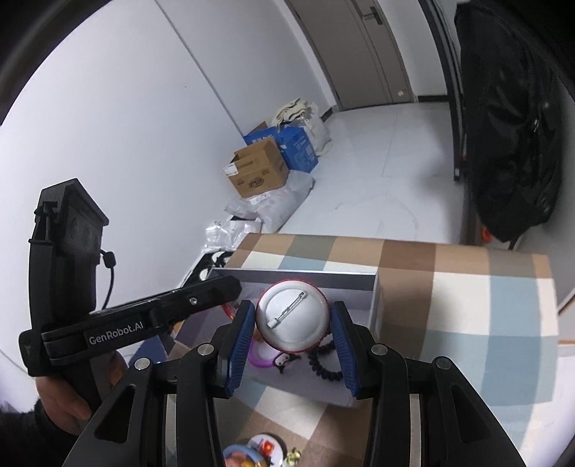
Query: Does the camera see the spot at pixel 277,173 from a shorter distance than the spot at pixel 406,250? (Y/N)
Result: N
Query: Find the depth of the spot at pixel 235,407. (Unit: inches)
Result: ~7.1in
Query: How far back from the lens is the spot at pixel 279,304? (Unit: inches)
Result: ~4.7in
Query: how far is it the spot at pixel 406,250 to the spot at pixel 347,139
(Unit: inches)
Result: ~60.2in
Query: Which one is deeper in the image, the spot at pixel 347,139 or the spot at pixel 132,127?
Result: the spot at pixel 347,139
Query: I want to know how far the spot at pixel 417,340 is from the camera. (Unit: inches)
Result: ~6.3in
